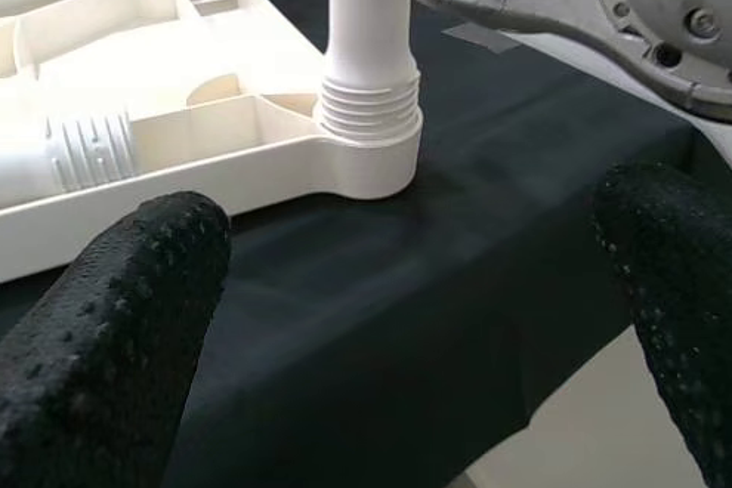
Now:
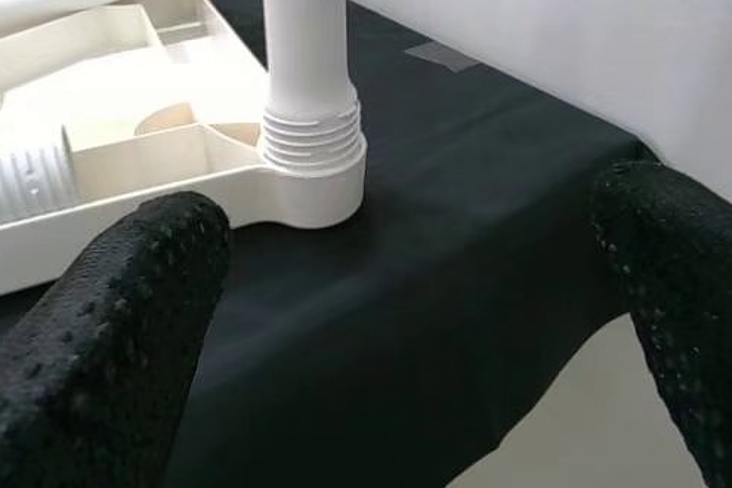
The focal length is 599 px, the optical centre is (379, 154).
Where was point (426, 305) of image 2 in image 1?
[485, 280]
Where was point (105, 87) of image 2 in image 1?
[144, 60]
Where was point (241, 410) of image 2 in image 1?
[309, 382]
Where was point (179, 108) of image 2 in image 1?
[228, 79]
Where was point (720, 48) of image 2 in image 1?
out of view
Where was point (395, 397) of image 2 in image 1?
[454, 371]
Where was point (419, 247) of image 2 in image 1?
[475, 222]
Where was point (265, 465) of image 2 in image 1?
[331, 437]
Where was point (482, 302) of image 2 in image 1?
[538, 278]
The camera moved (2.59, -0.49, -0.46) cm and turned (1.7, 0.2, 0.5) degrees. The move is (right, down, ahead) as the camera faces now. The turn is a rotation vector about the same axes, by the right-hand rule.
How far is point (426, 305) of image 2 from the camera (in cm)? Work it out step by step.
Same point in image 1: (485, 280)
Lens distortion: small
With the camera's turn undone = (485, 280) rotated by (-1.7, -0.2, -0.5) degrees = (485, 298)
Disparity in x = 485 - 426 = 59 px
Pixels from centre = 485 - 379 = 106 px
Depth = (focal length * move right - pixels from centre * move ahead) / disparity = (599 * 2.59 - 106 * (-0.46)) / 59 = (1551.41 - (-48.76)) / 59 = 1600.17 / 59 = 27.1 cm
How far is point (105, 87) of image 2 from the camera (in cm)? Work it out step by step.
Same point in image 1: (144, 60)
Lens distortion: small
With the camera's turn undone = (144, 60) rotated by (-1.7, -0.2, -0.5) degrees = (142, 80)
Disparity in x = 142 - 105 = 37 px
Pixels from centre = 142 - 379 = -237 px
Depth = (focal length * move right - pixels from centre * move ahead) / disparity = (599 * 2.59 - (-237) * (-0.46)) / 37 = (1551.41 - 109.02) / 37 = 1442.39 / 37 = 39.0 cm
